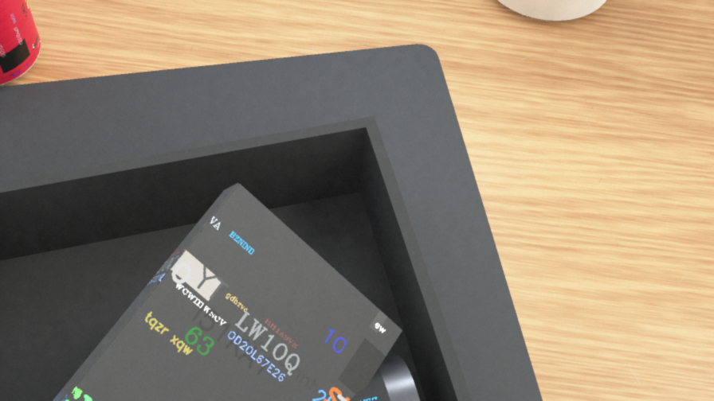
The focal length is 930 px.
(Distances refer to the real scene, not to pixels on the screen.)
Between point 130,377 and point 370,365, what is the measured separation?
12.8 cm

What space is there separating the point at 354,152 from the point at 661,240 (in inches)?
8.60

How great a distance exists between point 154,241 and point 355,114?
17.3cm

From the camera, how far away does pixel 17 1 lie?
638mm

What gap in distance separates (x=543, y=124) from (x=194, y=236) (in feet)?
1.039

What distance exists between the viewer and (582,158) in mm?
665

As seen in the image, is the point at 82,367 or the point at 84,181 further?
the point at 84,181

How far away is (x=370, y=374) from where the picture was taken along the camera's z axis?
1.611 ft

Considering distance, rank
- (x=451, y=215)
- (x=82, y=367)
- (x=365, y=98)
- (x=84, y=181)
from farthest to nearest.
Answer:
(x=365, y=98)
(x=451, y=215)
(x=84, y=181)
(x=82, y=367)

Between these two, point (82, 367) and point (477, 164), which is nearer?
point (82, 367)

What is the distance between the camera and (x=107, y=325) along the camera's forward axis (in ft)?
1.878

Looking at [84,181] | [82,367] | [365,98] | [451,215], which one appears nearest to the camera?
[82,367]

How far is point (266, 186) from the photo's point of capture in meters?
0.601

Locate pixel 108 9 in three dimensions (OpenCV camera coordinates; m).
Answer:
(-0.192, -0.148, 0.721)

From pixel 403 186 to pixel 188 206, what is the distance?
0.486 ft

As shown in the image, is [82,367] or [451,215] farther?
[451,215]

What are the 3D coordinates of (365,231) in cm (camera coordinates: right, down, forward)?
(0.6, 2.0, 61.9)

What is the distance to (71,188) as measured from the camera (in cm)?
55.0

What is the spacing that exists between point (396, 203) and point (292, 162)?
0.262 ft

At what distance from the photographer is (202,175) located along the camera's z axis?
22.57 inches

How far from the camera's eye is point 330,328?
0.485 metres

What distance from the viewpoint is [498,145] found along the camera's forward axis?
0.667 m

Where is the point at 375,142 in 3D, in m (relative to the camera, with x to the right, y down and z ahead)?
(0.011, -0.035, 0.569)
